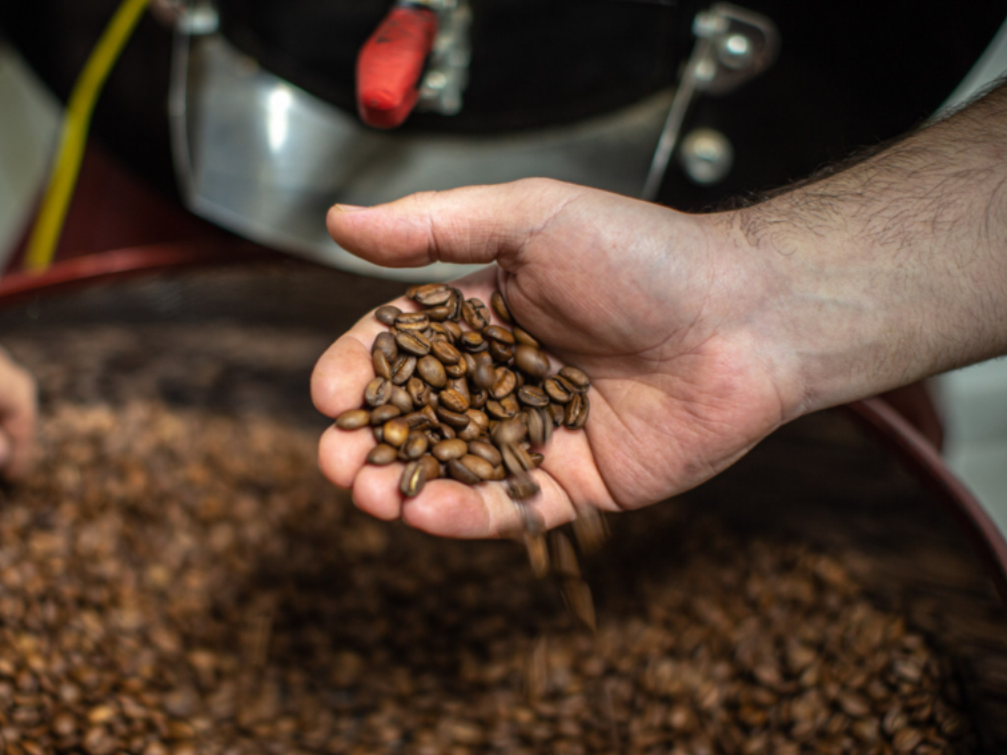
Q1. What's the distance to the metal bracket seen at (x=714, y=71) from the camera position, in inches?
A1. 21.0 in.

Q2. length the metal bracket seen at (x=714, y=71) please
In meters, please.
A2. 0.102 m, roughly.

